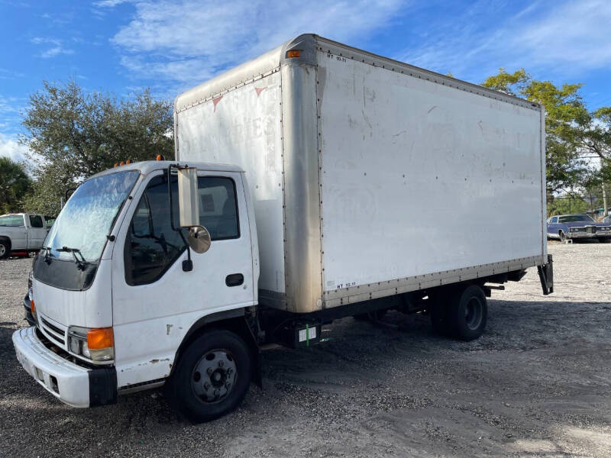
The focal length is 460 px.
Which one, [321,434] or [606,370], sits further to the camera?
[606,370]

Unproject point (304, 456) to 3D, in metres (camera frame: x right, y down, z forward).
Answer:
(-0.01, 1.74, 3.53)

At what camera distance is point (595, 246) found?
20625 mm

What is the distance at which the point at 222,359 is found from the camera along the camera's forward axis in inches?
161

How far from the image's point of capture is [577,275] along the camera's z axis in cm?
1262

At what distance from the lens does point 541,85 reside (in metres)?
28.4

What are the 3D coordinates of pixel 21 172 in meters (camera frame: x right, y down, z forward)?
(-21.21, -4.24, 34.53)

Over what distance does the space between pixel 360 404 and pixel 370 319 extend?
289 cm

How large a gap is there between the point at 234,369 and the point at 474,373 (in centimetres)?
289

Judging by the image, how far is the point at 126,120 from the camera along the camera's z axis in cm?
2197

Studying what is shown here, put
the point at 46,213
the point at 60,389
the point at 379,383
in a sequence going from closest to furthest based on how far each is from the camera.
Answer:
the point at 60,389, the point at 379,383, the point at 46,213

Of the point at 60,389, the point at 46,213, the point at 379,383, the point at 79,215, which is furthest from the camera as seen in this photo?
the point at 46,213

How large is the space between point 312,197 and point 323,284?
0.83 meters

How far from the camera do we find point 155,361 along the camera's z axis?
3.64 meters

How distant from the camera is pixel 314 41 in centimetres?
439

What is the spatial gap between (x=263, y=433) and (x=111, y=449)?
1199 mm

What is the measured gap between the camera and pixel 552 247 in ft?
70.0

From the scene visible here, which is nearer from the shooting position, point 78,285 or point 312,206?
point 78,285

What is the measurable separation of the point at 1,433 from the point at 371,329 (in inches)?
199

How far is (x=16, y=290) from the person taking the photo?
11.5 m

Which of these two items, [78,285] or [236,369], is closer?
[78,285]

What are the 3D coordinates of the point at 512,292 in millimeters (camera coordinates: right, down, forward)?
(4708, 1453, 10555)

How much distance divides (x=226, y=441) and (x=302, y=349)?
262 centimetres
